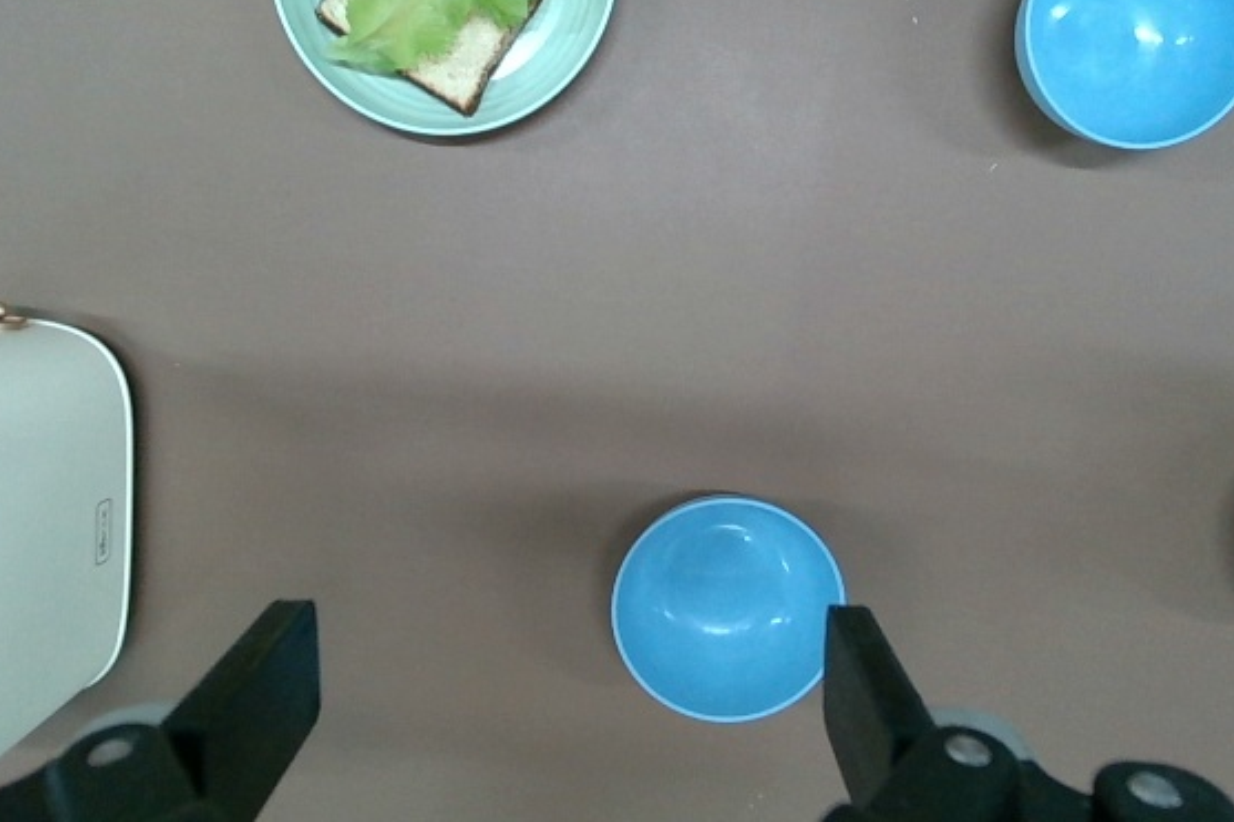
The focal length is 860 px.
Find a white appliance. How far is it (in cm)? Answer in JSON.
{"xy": [25, 444], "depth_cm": 42.7}
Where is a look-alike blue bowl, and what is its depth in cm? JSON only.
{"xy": [1142, 23], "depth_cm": 50.1}
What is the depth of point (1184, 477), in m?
0.540
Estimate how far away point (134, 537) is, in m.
0.535
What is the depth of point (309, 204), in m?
0.517
